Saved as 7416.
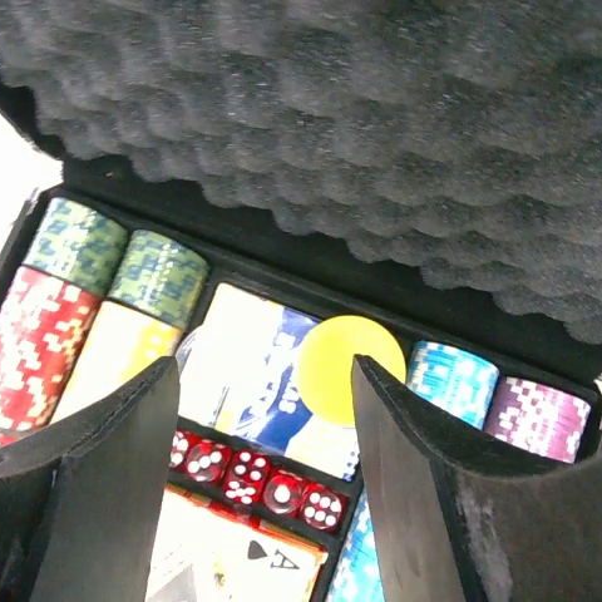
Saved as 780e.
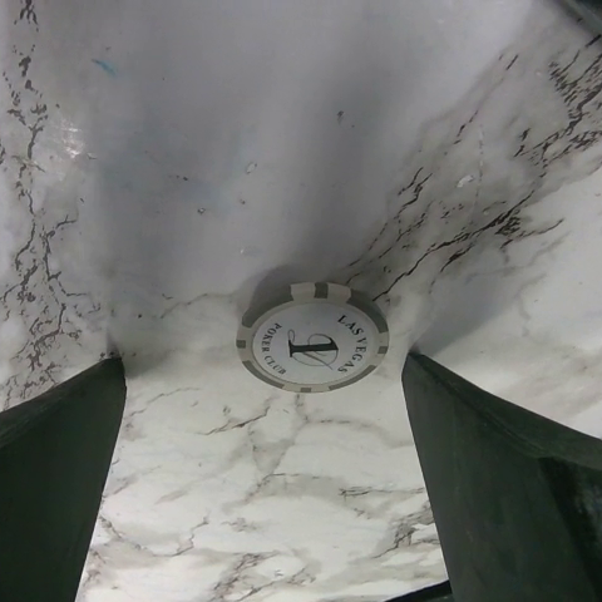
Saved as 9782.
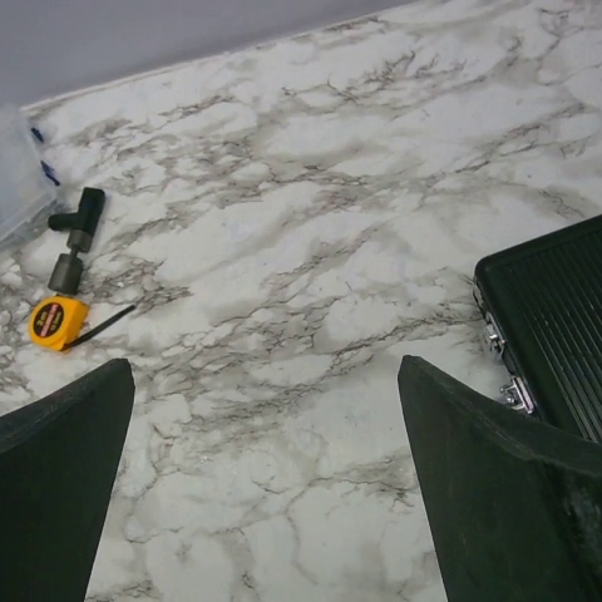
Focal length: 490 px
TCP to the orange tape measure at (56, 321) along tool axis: 9.3 in
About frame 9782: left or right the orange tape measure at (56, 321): Left
